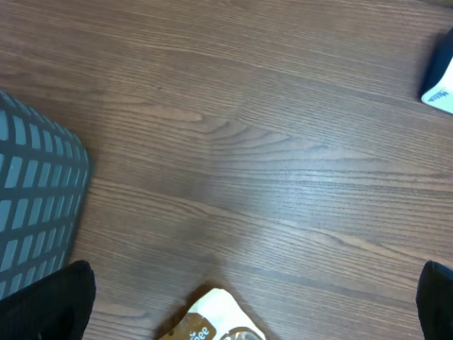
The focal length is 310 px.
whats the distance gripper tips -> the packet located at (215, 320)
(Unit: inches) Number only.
13.6

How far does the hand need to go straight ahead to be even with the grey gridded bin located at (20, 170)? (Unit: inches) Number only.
5.9

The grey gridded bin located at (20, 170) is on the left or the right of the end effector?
left

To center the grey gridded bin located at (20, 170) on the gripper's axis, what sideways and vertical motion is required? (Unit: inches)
left: 7.4, down: 1.4

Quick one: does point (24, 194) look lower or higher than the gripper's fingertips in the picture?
higher

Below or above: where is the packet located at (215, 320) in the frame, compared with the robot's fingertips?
below

